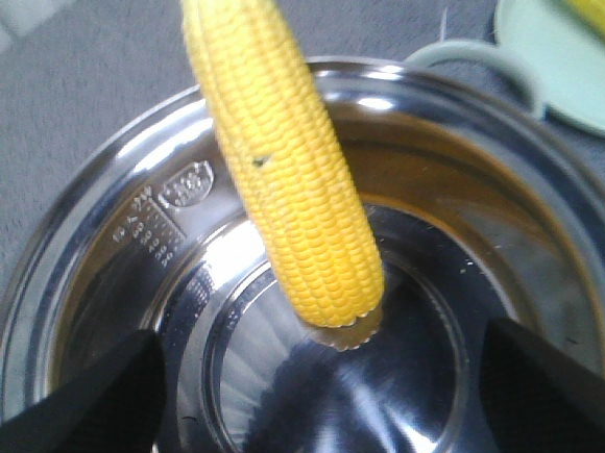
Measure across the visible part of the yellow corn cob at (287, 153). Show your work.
True span ≈ 4.4 cm
Endpoints: (232, 175), (334, 135)
Span in the image = √((334 − 232)² + (175 − 135)²) = 110 px
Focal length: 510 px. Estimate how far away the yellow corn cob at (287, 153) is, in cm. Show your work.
Depth = focal length × true span ÷ span in the image = 510 × 4.4 ÷ 110 = 20.4 cm
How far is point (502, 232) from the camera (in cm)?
23.5
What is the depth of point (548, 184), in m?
0.196
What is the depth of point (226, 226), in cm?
28.0
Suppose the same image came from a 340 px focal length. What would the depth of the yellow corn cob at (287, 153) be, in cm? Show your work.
Depth = focal length × true span ÷ span in the image = 340 × 4.4 ÷ 110 = 13.6 cm
